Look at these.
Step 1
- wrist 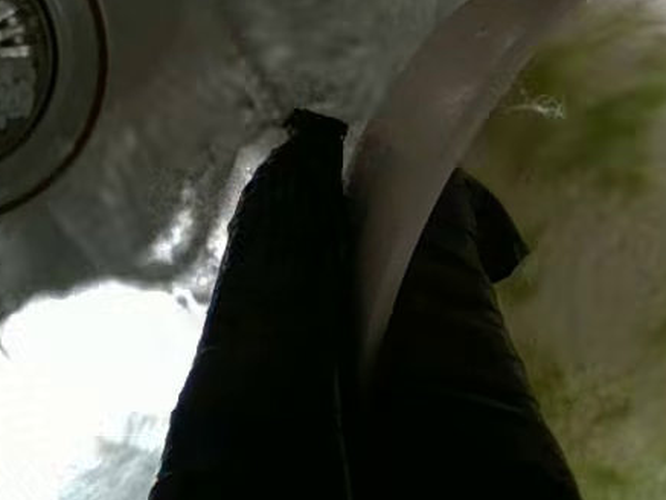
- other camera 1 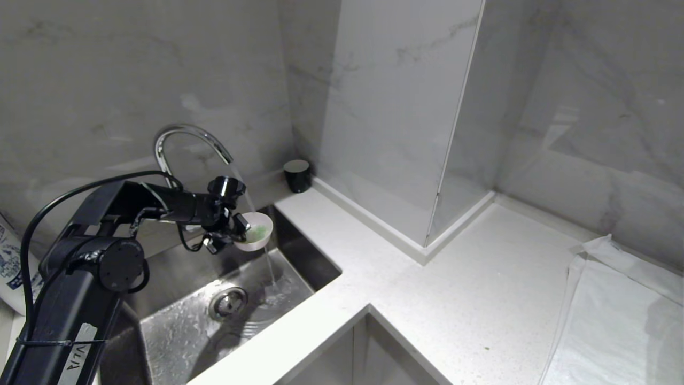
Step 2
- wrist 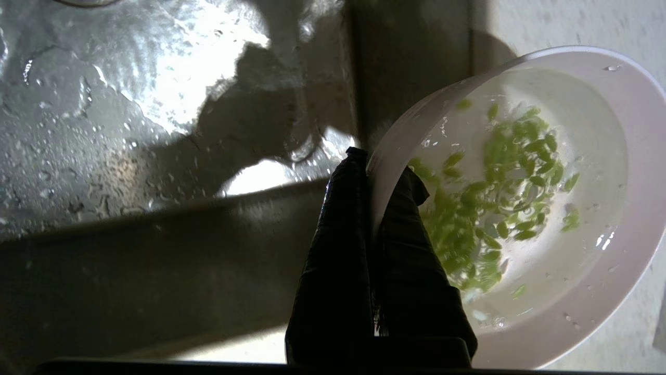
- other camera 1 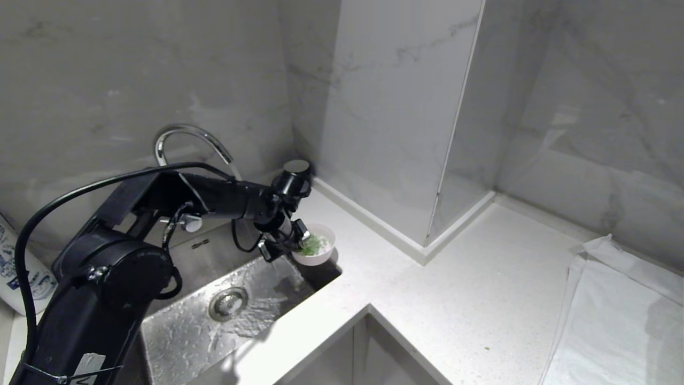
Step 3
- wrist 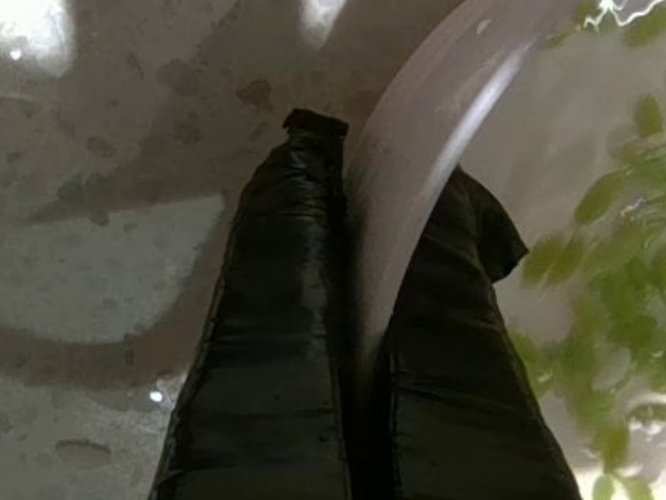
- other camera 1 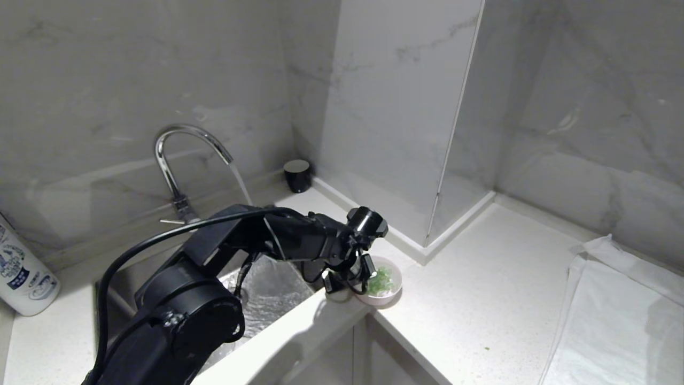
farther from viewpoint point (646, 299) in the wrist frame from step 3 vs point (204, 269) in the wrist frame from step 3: Point (646, 299) in the wrist frame from step 3.
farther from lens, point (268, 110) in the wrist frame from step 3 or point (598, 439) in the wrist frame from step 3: Point (598, 439) in the wrist frame from step 3.
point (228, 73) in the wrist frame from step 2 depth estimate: 7 inches.
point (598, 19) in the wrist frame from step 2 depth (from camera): 7 inches.
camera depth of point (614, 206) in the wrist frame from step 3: 6 inches.
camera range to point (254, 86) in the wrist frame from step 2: 7 inches.
